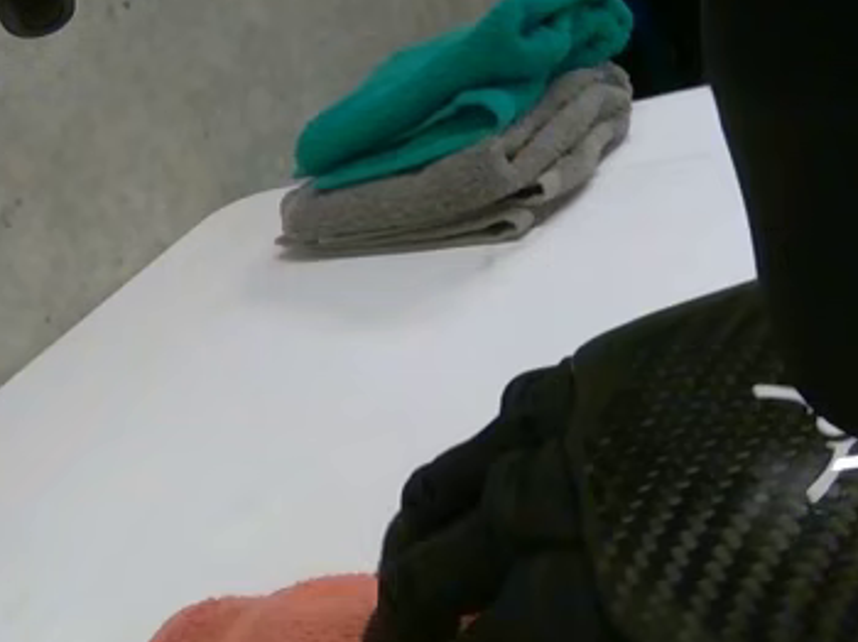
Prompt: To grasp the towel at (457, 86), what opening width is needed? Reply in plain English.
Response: A grasp on the towel at (457, 86) requires a jaw opening of about 3 inches.

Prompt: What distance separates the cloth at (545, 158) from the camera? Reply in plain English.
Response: The distance from the camera to the cloth at (545, 158) is 22 inches.

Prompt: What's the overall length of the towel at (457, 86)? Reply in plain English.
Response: The longest side of the towel at (457, 86) is approximately 10 inches.

